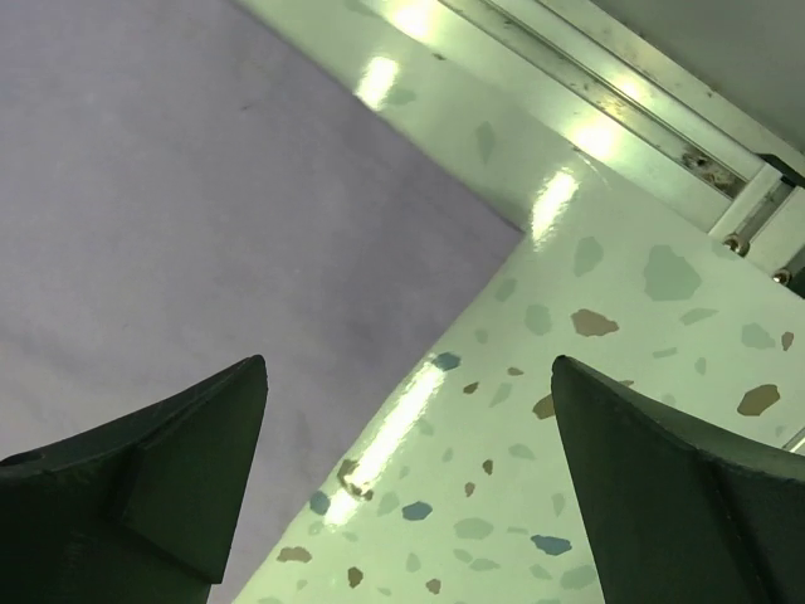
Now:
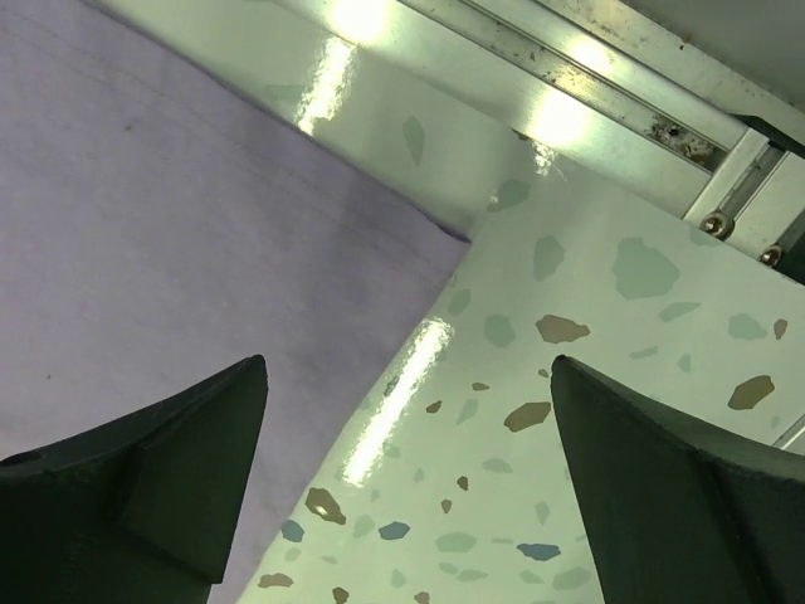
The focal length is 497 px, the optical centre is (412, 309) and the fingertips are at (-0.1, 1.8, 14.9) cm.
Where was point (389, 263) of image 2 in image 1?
[450, 246]
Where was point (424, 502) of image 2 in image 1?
[449, 483]
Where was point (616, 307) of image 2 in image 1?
[644, 308]
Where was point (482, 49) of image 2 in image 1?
[546, 76]
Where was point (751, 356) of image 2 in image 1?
[760, 365]
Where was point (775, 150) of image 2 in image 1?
[786, 186]
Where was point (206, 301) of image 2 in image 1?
[282, 267]
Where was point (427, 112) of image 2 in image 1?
[499, 121]
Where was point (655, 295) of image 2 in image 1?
[679, 299]
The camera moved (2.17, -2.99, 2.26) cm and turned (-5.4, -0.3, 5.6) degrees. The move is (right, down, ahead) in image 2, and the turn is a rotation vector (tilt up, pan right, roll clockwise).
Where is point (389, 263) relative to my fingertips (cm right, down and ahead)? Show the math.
Match in image 1: (450, 246)
Lens distortion: small
With the camera's turn undone = (450, 246) rotated by (5.4, 0.3, -5.6) degrees = (445, 194)
Disparity in y = 194 − 263 = -69 px
Pixels from centre = 194 − 309 = -115 px
Depth = (focal length × move down − pixels from centre × move ahead) ÷ disparity = (497 × (-2.99) − (-115) × 2.26) ÷ (-69) = (-1486.03 − (-259.9)) ÷ (-69) = -1226.13 ÷ (-69) = 17.8 cm
Right of the camera = (x − centre x) × depth ÷ focal length = (389 − 412) × 17.8 ÷ 497 = -0.8 cm
Down from the camera = (y − centre y) × depth ÷ focal length = (263 − 309) × 17.8 ÷ 497 = -1.6 cm
From the fingertips = (right, down, depth) − fingertips = (-0.8, -1.6, 17.8) − (-0.1, 1.8, 14.9) = (-0.7, -3.4, 2.9) cm
Between the fingers? no
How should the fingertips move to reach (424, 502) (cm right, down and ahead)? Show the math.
Match in image 1: (449, 483)
Lens distortion: small
With the camera's turn undone = (449, 483) rotated by (5.4, 0.3, -5.6) degrees = (465, 428)
Disparity in y = 428 − 502 = -74 px
Pixels from centre = 428 − 309 = 119 px
Depth = (focal length × move down − pixels from centre × move ahead) ÷ disparity = (497 × (-2.99) − 119 × 2.26) ÷ (-74) = (-1486.03 − 268.94) ÷ (-74) = -1754.97 ÷ (-74) = 23.7 cm
Right of the camera = (x − centre x) × depth ÷ focal length = (424 − 412) × 23.7 ÷ 497 = 0.6 cm
Down from the camera = (y − centre y) × depth ÷ focal length = (502 − 309) × 23.7 ÷ 497 = 9.2 cm
From the fingertips = (right, down, depth) − fingertips = (0.6, 9.2, 23.7) − (-0.1, 1.8, 14.9) = (0.7, 7.4, 8.8) cm
Between the fingers? no
